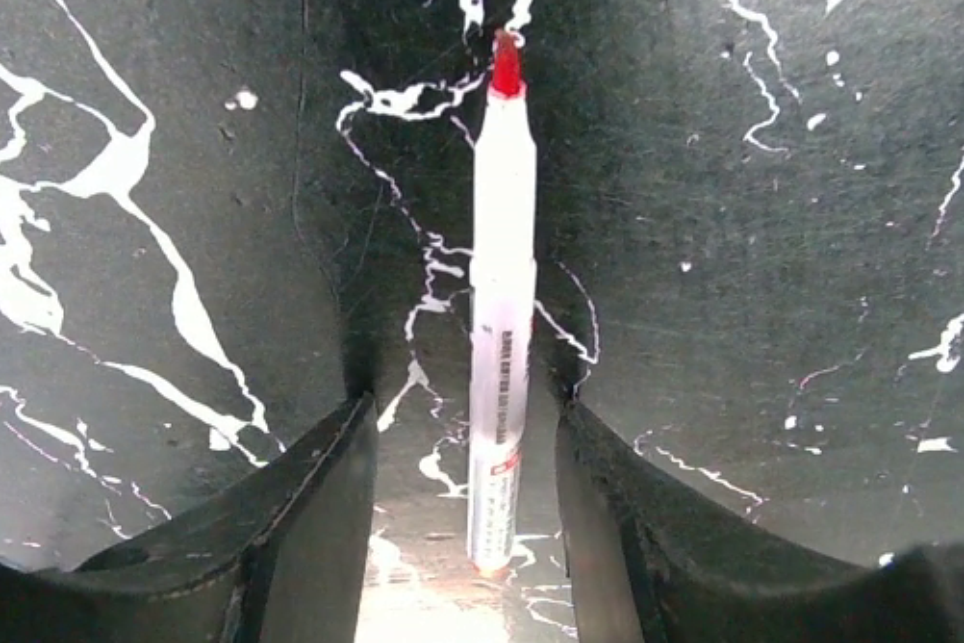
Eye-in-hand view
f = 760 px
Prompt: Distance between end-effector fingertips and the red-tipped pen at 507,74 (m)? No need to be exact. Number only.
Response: 0.07

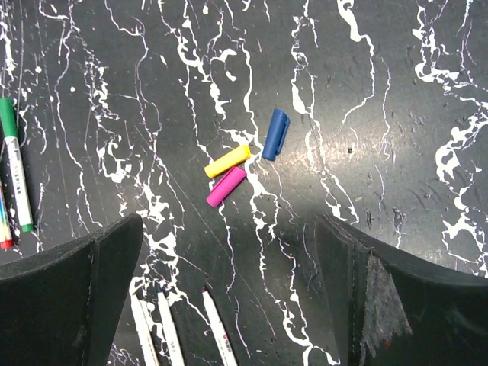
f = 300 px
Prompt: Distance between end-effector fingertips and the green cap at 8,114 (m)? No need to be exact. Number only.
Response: 0.30

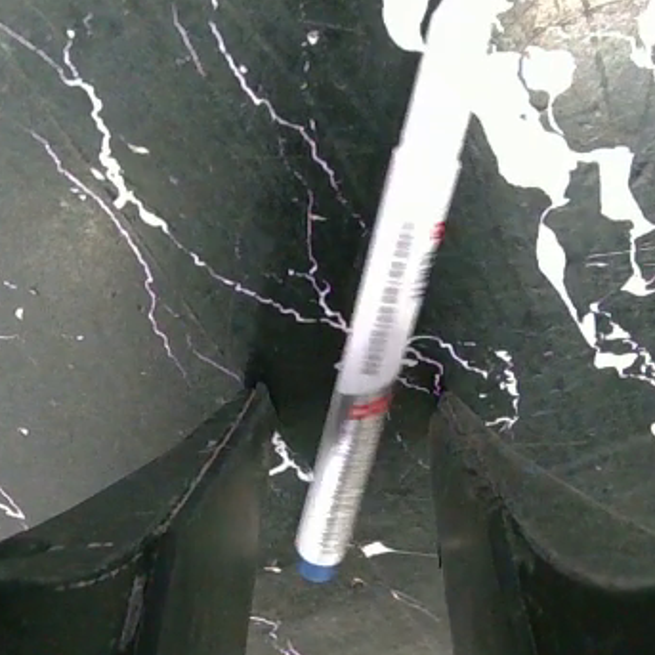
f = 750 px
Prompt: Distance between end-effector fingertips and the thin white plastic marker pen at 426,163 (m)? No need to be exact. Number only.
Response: 0.05

